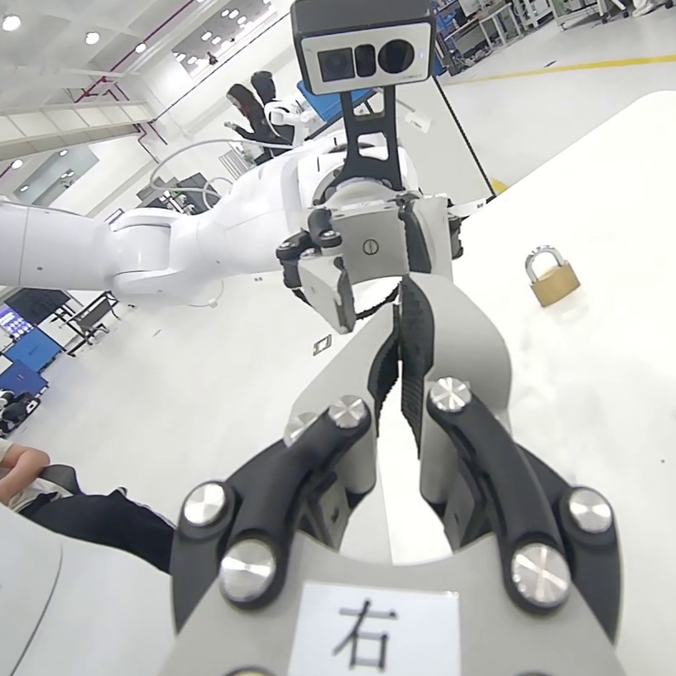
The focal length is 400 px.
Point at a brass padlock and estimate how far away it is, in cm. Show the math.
Position in the image: (558, 280)
Edge pixels: (531, 282), (568, 263)
Apparent size = √((568 - 531)² + (282 - 263)²) = 42 px
Physical size ≈ 4.0 cm
Distance from the camera = focal length × physical size / apparent size = 400 × 4.0 / 42 = 38.1 cm
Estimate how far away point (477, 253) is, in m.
0.584
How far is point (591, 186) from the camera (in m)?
0.519
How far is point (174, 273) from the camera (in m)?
0.409
